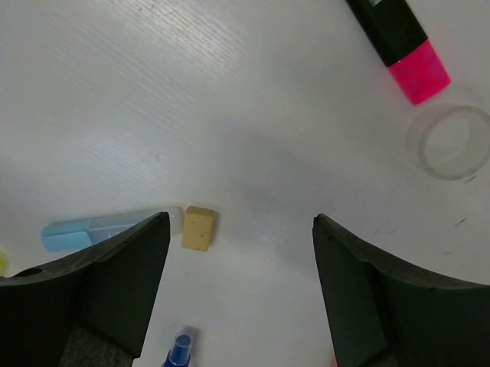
I'd like to know the width of the small tan block at x=200, y=218. (Unit: millimetres) Roughly is fine. Answer in a sentence.
The small tan block at x=200, y=218 is roughly 23 millimetres across.
Estimate the distance from the camera to the small tan block at x=200, y=218. (Unit: millimetres) Roughly is fine. Answer in a sentence.
As far as I can tell, the small tan block at x=200, y=218 is 232 millimetres from the camera.
What is the longest measurement of the small tan block at x=200, y=218? (Unit: millimetres) Roughly is fine. Answer in a sentence.
Based on the photo, the length of the small tan block at x=200, y=218 is estimated at 35 millimetres.
How far away from the viewer does the pink cap at x=421, y=74 sit? (Unit: millimetres) Roughly is fine. Answer in a sentence.
From the viewpoint of this photo, the pink cap at x=421, y=74 is 186 millimetres away.
